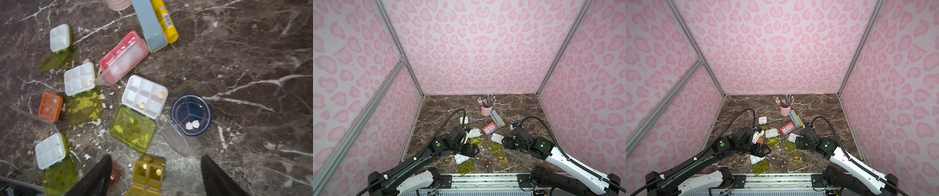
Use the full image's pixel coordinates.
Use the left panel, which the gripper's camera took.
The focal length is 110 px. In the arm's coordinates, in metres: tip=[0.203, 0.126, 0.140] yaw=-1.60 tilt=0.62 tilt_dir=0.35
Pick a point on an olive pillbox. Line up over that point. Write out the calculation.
Olive pillbox: at (148, 170)
Going straight down, the gripper lands at: (172, 132)
Offset right in the image ~ -0.045 m
Offset up in the image ~ -0.068 m
Image right, in the arm's axes = (cos(yaw), sin(yaw)) = (cos(-1.60), sin(-1.60)) = (-0.029, -1.000)
Image up, in the arm's axes = (-sin(yaw), cos(yaw)) = (1.000, -0.029)
Move = offset right * image right + offset up * image up = -0.045 * (-0.029, -1.000) + (-0.068) * (1.000, -0.029) = (-0.067, 0.047) m
New position = tip + move = (0.203, 0.126) + (-0.067, 0.047) = (0.136, 0.173) m
Length of the move = sqrt((-0.067)**2 + 0.047**2) = 0.082 m
Already lined up (within 0.02 m)? 0.082 >= 0.02, so no
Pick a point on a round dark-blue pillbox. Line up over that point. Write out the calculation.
Round dark-blue pillbox: at (190, 114)
Going straight down, the gripper lands at: (172, 132)
Offset right in the image ~ 0.036 m
Offset up in the image ~ 0.035 m
Image right, in the arm's axes = (cos(yaw), sin(yaw)) = (cos(-1.60), sin(-1.60)) = (-0.029, -1.000)
Image up, in the arm's axes = (-sin(yaw), cos(yaw)) = (1.000, -0.029)
Move = offset right * image right + offset up * image up = 0.036 * (-0.029, -1.000) + 0.035 * (1.000, -0.029) = (0.034, -0.037) m
New position = tip + move = (0.203, 0.126) + (0.034, -0.037) = (0.237, 0.089) m
Length of the move = sqrt(0.034**2 + (-0.037)**2) = 0.050 m
Already lined up (within 0.02 m)? 0.050 >= 0.02, so no
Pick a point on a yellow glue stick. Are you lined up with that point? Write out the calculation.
Yellow glue stick: at (164, 20)
Going straight down, the gripper lands at: (172, 132)
Offset right in the image ~ -0.011 m
Offset up in the image ~ 0.212 m
Image right, in the arm's axes = (cos(yaw), sin(yaw)) = (cos(-1.60), sin(-1.60)) = (-0.029, -1.000)
Image up, in the arm's axes = (-sin(yaw), cos(yaw)) = (1.000, -0.029)
Move = offset right * image right + offset up * image up = -0.011 * (-0.029, -1.000) + 0.212 * (1.000, -0.029) = (0.212, 0.005) m
New position = tip + move = (0.203, 0.126) + (0.212, 0.005) = (0.415, 0.131) m
Length of the move = sqrt(0.212**2 + 0.005**2) = 0.212 m
Lined up (within 0.02 m)? 0.212 >= 0.02, so no
